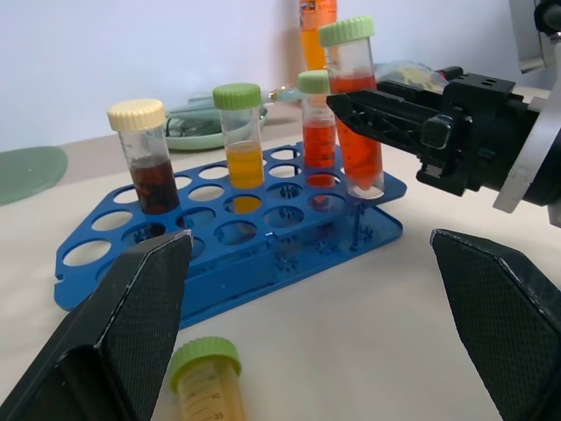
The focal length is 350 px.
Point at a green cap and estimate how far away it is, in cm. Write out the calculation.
Position in the image: (351, 30)
Edges: (319, 38), (372, 24)
Apparent size = √((372 − 319)² + (38 − 24)²) = 55 px
Physical size ≈ 3.1 cm
Distance = focal length × physical size ÷ apparent size = 350 × 3.1 ÷ 55 = 19.7 cm
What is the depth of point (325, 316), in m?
0.23
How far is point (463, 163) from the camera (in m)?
0.19
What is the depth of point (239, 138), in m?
0.25
